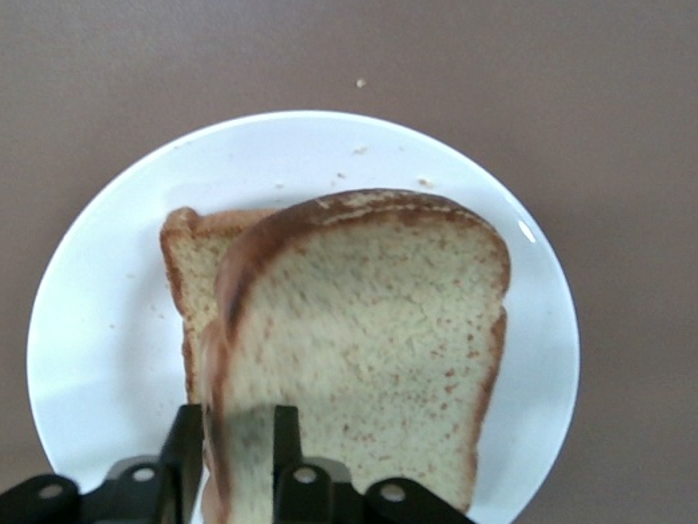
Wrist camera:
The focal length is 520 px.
From the wrist camera, does the white plate at [112, 303] show up left or right of the gripper? Left.
How far must I push the gripper forward so the fingertips line up with the white plate at [112, 303], in cm? Approximately 4.3 centimeters.
How much should the hand move up or down, in its own frame, to line up with the white plate at [112, 303], in cm? 3.4 centimeters up.
